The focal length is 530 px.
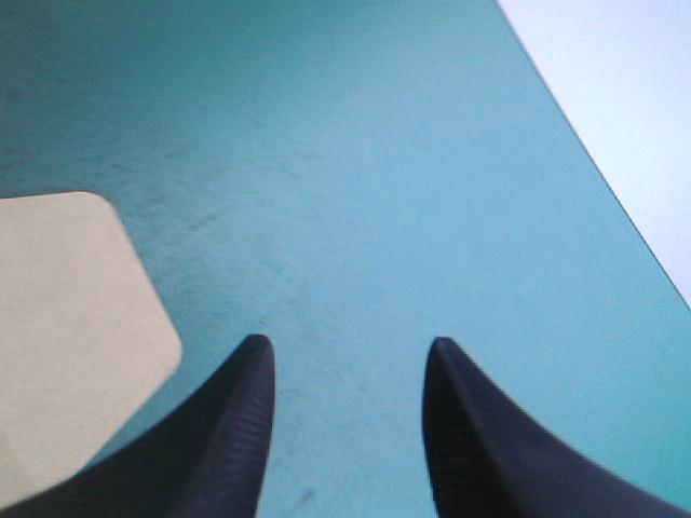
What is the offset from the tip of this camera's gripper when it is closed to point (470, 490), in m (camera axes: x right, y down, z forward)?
(0.019, 0.008, -0.038)

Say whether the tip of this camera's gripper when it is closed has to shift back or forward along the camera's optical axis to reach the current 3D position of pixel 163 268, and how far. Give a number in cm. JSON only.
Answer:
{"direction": "forward", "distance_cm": 21.4}

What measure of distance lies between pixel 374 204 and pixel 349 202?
20 millimetres

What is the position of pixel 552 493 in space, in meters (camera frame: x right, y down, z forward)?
(0.025, 0.031, 0.065)

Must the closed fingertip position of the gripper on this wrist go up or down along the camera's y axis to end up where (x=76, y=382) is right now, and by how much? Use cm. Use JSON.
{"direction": "down", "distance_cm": 5.4}

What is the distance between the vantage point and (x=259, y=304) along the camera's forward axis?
1.170ft

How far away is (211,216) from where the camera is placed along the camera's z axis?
13.77 inches

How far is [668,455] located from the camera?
47.1 cm

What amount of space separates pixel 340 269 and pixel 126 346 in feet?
0.481

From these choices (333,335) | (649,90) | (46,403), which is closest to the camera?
(46,403)

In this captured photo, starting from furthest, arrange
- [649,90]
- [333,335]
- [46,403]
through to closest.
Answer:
[649,90], [333,335], [46,403]

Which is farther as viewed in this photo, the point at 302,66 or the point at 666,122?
the point at 666,122

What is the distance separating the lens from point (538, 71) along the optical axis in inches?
18.21

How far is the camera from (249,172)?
36.2 centimetres

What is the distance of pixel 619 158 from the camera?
48.6cm

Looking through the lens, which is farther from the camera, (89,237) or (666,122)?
(666,122)

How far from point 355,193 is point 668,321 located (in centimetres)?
32.2

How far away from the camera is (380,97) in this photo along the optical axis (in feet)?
1.319

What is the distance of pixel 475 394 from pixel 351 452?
0.304 meters

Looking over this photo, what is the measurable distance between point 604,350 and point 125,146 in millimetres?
409

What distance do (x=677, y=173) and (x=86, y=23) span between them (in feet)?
1.679

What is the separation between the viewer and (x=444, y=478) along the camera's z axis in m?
0.102

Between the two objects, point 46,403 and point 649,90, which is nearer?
point 46,403

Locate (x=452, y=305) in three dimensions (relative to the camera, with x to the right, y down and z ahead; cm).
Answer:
(8.4, 5.5, 41.1)

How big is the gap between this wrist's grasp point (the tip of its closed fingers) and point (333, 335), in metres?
0.254

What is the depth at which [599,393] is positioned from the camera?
452mm

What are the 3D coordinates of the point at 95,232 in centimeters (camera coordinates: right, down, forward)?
(-14.9, -0.1, 32.3)
